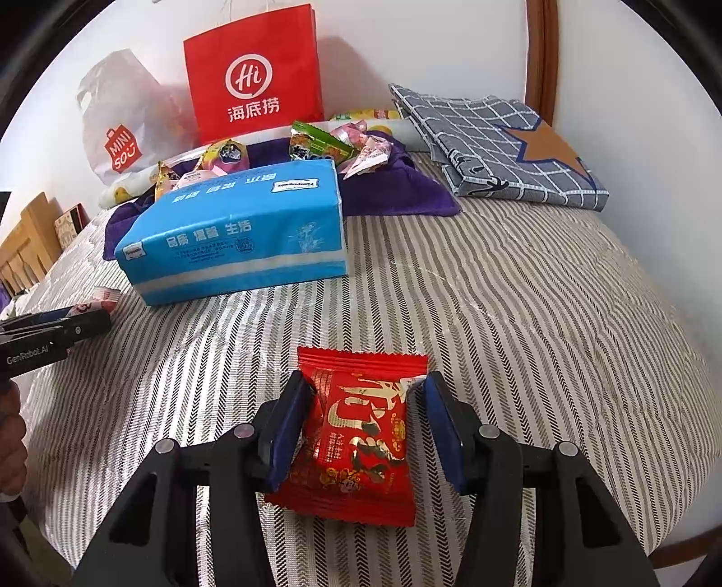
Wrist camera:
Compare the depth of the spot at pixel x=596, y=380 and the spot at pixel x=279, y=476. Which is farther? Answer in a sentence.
As for the spot at pixel x=596, y=380 and the spot at pixel x=279, y=476, the farther away is the spot at pixel x=596, y=380.
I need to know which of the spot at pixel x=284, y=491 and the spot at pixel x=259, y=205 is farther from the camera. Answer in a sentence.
Ranking the spot at pixel x=284, y=491 and the spot at pixel x=259, y=205 by depth, the farther comes out as the spot at pixel x=259, y=205.
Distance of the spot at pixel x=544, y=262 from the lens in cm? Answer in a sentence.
The spot at pixel x=544, y=262 lies at roughly 19.1 centimeters from the camera.
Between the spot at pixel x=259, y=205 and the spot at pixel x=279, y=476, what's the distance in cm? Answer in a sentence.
As the crow flies, the spot at pixel x=259, y=205 to the spot at pixel x=279, y=476 is 12.8 centimeters.
